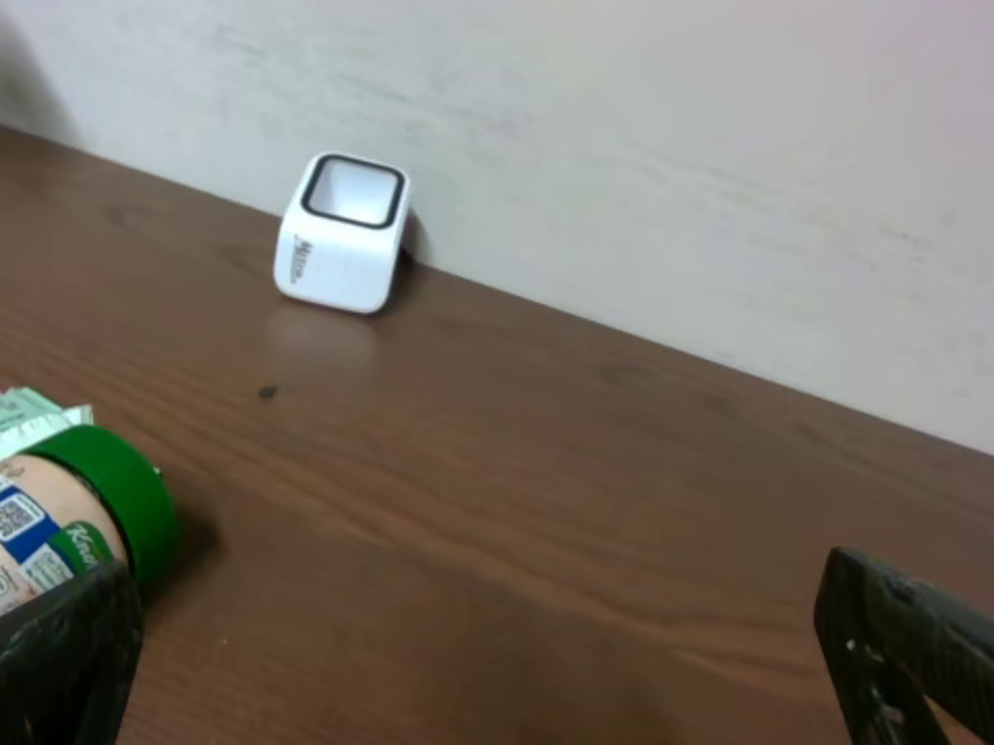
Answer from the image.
- For the next grasp on the jar at 65,510, shift left or shift right?
- My answer: left.
- If the hand keeps moving straight where it points, how far until the fingertips are level with the jar at 65,510, in cm?
- Looks like 10.9 centimeters.
